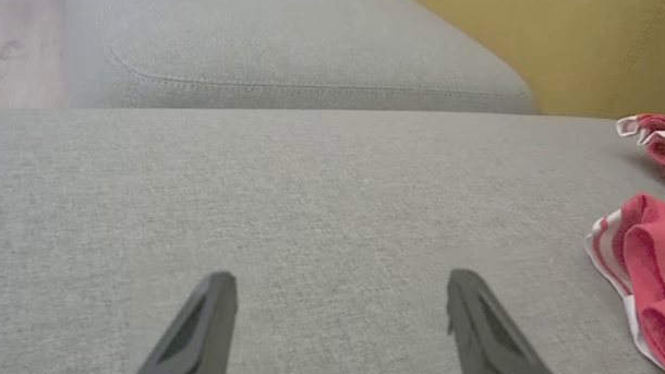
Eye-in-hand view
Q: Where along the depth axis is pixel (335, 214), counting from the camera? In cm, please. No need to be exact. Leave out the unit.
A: 27
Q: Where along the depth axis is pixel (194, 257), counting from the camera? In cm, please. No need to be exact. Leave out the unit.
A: 22
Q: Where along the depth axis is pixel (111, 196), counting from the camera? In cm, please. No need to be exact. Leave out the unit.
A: 25
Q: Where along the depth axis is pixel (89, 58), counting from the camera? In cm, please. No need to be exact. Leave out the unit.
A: 59
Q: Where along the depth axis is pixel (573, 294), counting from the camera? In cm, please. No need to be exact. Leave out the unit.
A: 25
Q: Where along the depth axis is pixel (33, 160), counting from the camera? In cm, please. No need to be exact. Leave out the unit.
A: 27
